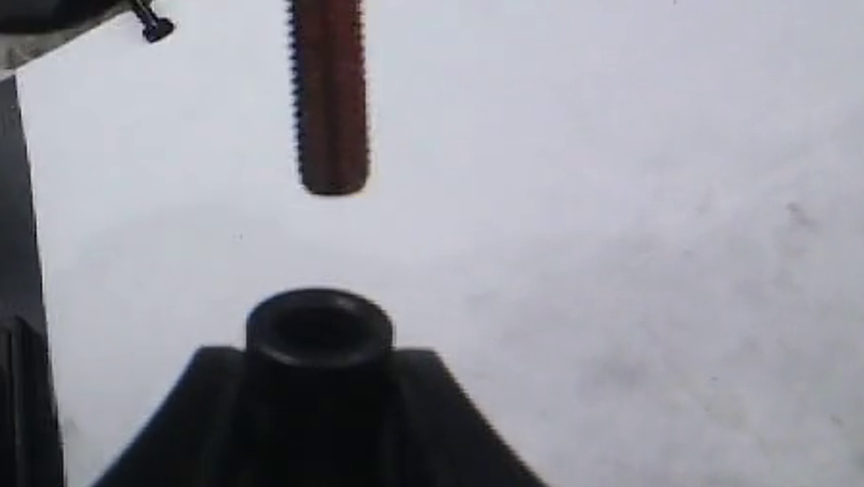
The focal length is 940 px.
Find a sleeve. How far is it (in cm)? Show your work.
Location: (318, 461)
Edges: (255, 442), (384, 448)
Apparent size = √((384 − 255)² + (448 − 442)²) = 129 px
True size ≈ 1.5 cm
Distance from the camera = focal length × true size ÷ apparent size = 940 × 1.5 ÷ 129 = 10.9 cm
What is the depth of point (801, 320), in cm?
35.4
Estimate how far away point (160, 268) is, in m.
0.500
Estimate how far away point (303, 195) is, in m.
0.501
